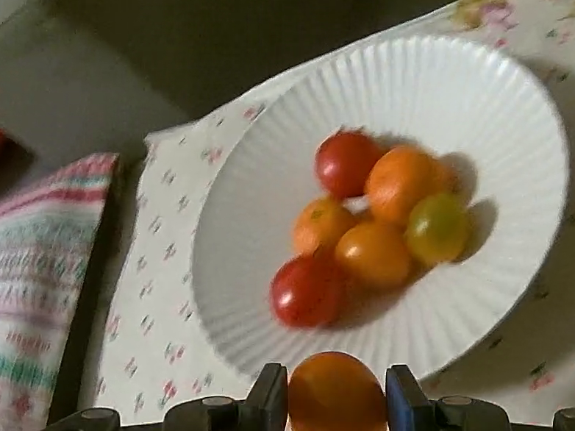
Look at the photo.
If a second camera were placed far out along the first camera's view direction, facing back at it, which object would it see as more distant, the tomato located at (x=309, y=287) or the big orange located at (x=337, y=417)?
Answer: the big orange
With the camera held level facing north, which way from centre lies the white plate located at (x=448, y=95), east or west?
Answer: east
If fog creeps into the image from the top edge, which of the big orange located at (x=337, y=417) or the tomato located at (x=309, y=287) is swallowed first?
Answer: the tomato
